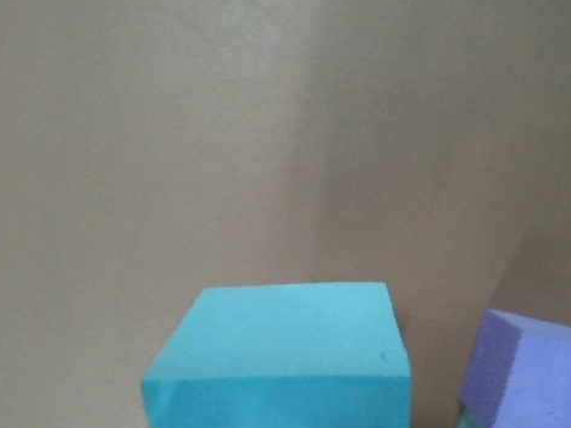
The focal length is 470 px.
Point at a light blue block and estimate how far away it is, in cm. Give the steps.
Pixel: (277, 385)
Edges: (149, 422), (408, 422)
Span in the image = 408 - 149 = 259 px
Physical span: about 6.0 cm
Depth = focal length * physical span / span in the image = 470 * 6.0 / 259 = 10.9 cm
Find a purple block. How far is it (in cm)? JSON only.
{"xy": [545, 385], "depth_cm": 23.2}
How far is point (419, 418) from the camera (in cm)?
29.3
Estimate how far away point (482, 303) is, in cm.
28.3
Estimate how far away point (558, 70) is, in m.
0.26
